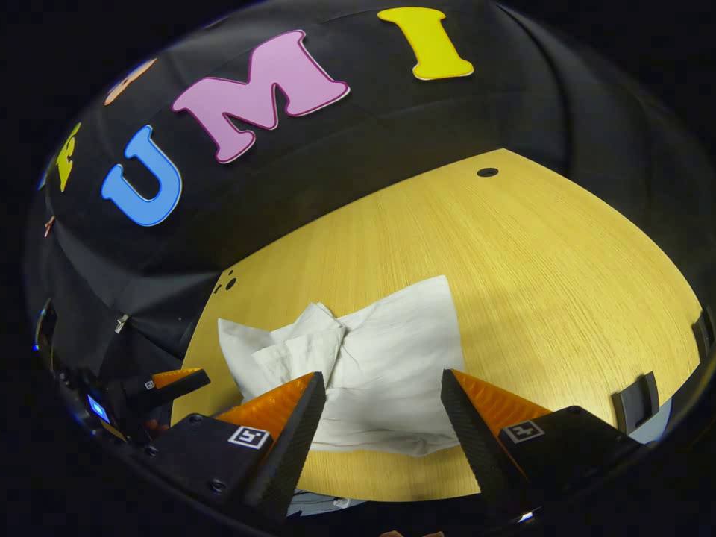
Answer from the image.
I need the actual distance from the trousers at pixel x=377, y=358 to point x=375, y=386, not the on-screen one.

The distance is about 4.5 centimetres.

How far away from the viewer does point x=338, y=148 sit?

Looks like 55.2 centimetres.

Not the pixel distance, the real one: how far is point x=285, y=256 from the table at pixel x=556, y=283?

Looks like 66.5 centimetres.

